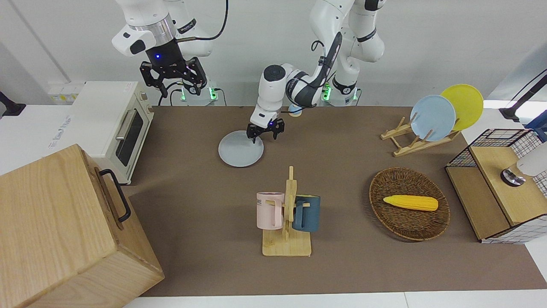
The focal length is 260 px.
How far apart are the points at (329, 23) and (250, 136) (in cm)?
48.2
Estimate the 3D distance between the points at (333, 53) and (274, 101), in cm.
24.3
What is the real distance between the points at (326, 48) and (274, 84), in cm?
20.4
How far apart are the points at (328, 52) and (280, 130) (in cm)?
36.0
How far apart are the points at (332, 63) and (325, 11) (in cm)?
15.8
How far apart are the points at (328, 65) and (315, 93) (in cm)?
9.6
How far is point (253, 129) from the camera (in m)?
1.011
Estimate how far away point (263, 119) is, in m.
0.903
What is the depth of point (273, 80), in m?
0.810
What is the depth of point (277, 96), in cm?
85.7
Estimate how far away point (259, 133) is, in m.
1.026
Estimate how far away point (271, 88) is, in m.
0.824
